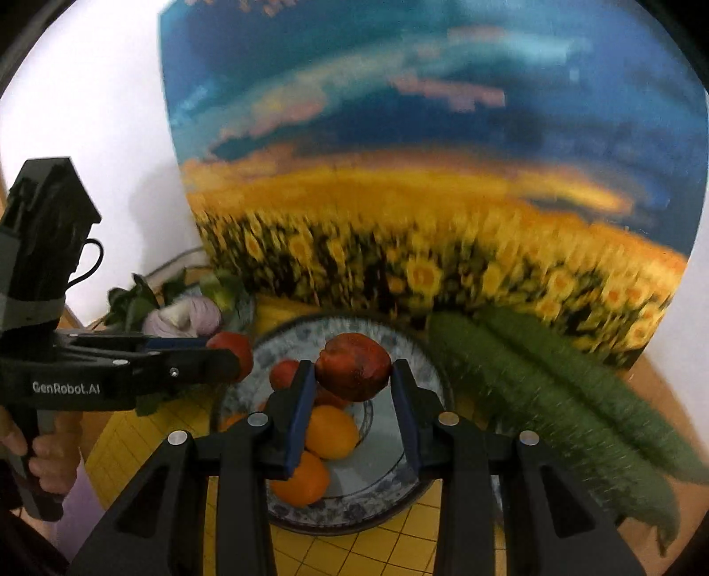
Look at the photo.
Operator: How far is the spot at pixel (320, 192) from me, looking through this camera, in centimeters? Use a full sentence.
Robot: The spot at pixel (320, 192) is at a depth of 19.5 cm.
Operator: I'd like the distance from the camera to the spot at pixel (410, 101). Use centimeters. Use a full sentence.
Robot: The range from the camera to the spot at pixel (410, 101) is 12.8 cm.
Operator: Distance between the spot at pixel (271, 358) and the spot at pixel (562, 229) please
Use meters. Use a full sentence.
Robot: The estimated distance from the spot at pixel (562, 229) to the spot at pixel (271, 358) is 0.238 m.
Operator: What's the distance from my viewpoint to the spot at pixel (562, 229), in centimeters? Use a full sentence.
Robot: The z-distance from the camera to the spot at pixel (562, 229) is 13.0 cm.
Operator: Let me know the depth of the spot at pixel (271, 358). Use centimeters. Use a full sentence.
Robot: From the lens, the spot at pixel (271, 358) is about 22.0 cm away.
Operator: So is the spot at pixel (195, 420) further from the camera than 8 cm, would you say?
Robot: Yes
